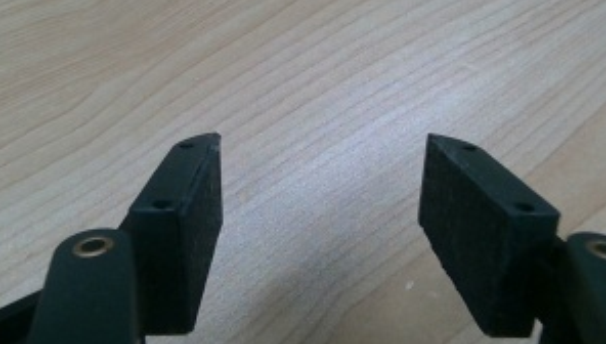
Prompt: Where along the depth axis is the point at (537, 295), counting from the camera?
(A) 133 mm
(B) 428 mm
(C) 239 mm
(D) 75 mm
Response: D

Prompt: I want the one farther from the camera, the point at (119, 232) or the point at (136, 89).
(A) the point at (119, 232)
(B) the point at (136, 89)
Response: B

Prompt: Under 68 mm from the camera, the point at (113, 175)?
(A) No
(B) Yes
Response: A

